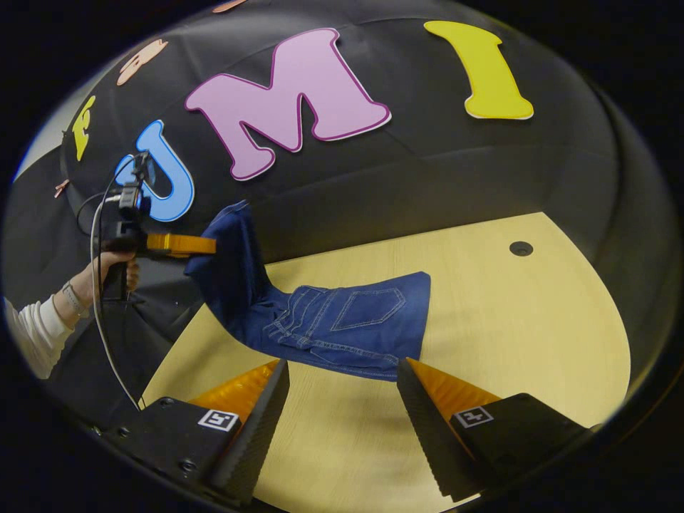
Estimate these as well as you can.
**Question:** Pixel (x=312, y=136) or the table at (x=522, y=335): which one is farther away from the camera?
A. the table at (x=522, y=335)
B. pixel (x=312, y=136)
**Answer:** B. pixel (x=312, y=136)

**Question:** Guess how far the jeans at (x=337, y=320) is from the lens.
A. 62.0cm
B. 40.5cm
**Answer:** B. 40.5cm

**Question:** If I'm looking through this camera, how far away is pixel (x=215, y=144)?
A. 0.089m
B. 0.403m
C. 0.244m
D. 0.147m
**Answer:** B. 0.403m

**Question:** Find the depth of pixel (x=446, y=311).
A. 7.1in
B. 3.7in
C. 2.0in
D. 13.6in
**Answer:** D. 13.6in

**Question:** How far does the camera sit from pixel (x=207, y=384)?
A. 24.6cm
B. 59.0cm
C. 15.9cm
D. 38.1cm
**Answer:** D. 38.1cm

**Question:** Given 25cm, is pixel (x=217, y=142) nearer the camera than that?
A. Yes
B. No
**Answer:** B. No

